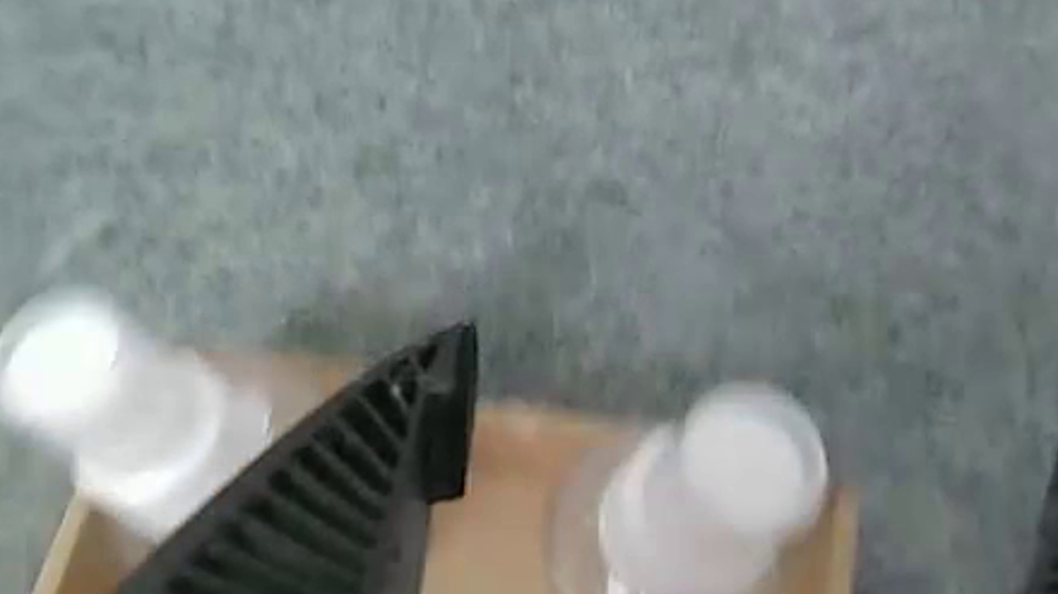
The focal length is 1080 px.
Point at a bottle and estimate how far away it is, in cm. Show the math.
Pixel: (150, 429)
Endpoints: (72, 472), (166, 344)
Span in pixels = sqrt((166 - 72)^2 + (472 - 344)^2) = 159 px
Physical span ≈ 2.1 cm
Depth = focal length * physical span / span in pixels = 1080 * 2.1 / 159 = 14.3 cm
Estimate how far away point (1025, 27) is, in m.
0.350
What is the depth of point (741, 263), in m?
0.311
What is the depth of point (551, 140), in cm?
33.0
